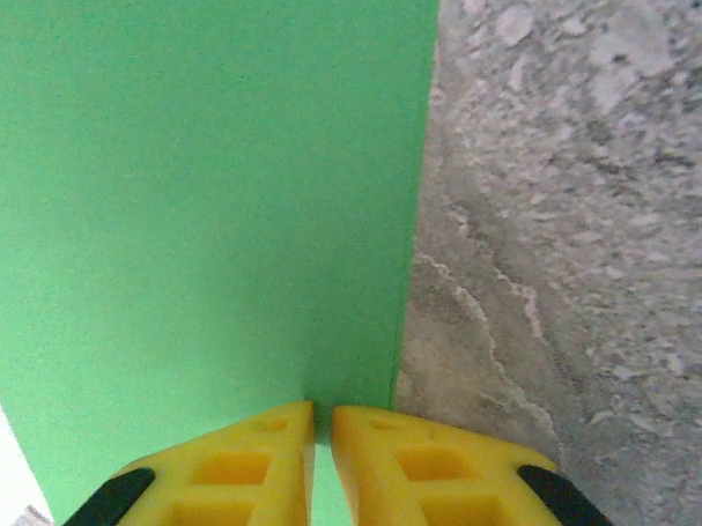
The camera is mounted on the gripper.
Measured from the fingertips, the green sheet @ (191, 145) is 6 centimetres away.
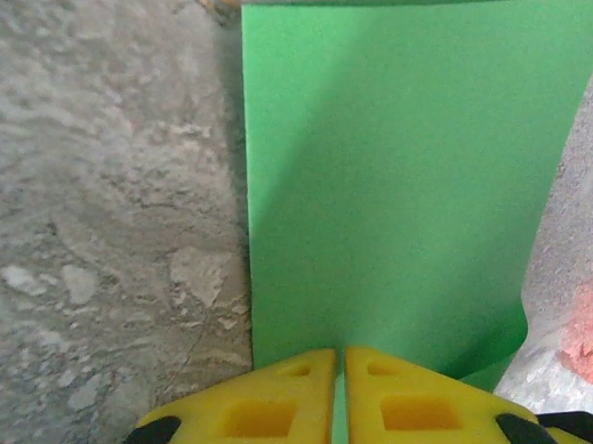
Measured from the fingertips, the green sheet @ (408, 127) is 5 centimetres away.
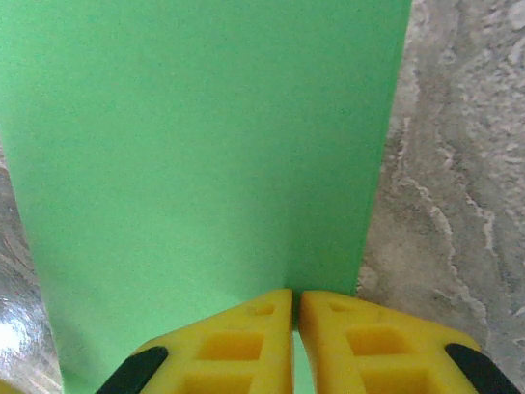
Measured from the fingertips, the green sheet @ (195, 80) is 6 centimetres away.
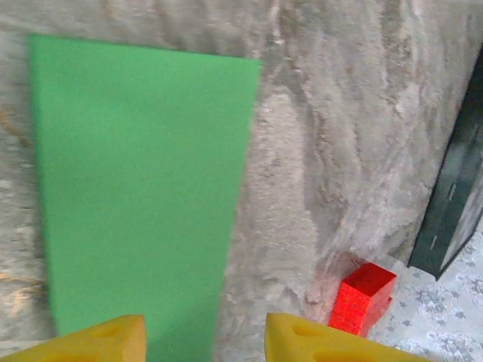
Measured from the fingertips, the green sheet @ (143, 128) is 7 centimetres away.
